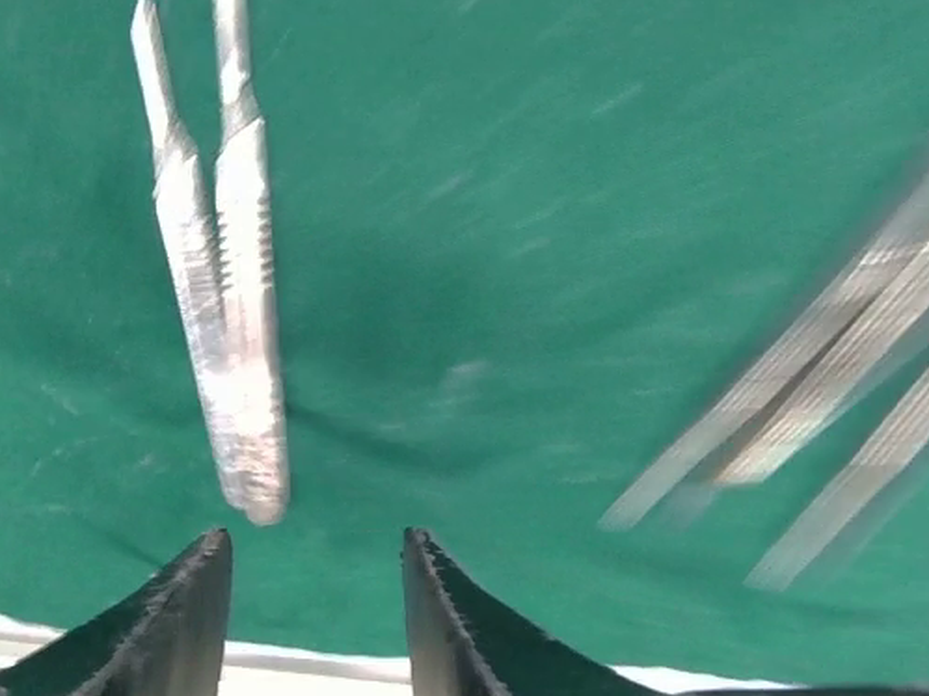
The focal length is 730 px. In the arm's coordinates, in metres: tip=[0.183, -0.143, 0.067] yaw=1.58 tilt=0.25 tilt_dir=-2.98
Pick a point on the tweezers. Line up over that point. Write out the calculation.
Tweezers: at (220, 272)
Going straight down, the gripper lands at: (333, 399)
Gap right in the image ≈ -0.026 m
Gap up in the image ≈ 0.035 m
Image right, in the arm's axes = (cos(yaw), sin(yaw)) = (cos(1.58), sin(1.58)) = (-0.009, 1.000)
Image up, in the arm's axes = (-sin(yaw), cos(yaw)) = (-1.000, -0.009)
Move = gap right × image right + gap up × image up = -0.026 × (-0.009, 1.000) + 0.035 × (-1.000, -0.009) = (-0.035, -0.026) m
Goal = tip + move = (0.183, -0.143) + (-0.035, -0.026) = (0.148, -0.169) m
Distance to move = √((-0.035)² + (-0.026)²) = 0.044 m
Lined up already (within 0.02 m)? 0.044 ≥ 0.02, so no
